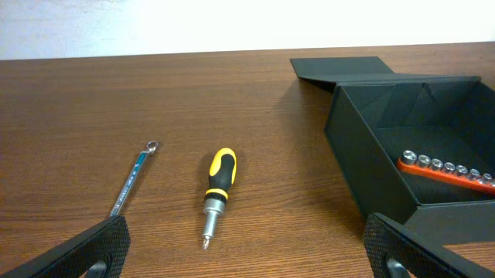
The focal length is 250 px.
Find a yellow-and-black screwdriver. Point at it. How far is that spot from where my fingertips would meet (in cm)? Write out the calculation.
Where the fingertips would meet: at (245, 228), depth ≈ 9.5 cm
Yellow-and-black screwdriver: at (222, 169), depth ≈ 28.2 cm
Forward = object depth - fingertip depth = 28.2 - 9.5 = 18.7 cm
Right of the fingertips ≈ -2.8 cm
Down from the fingertips ≈ 0.0 cm
Total distance = √(forward² + right² + down²) = √(18.7² + (-2.8)² + 0.0²) = 18.9 cm
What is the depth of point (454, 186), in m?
0.299
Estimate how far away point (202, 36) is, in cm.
55.0
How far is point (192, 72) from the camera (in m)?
0.500
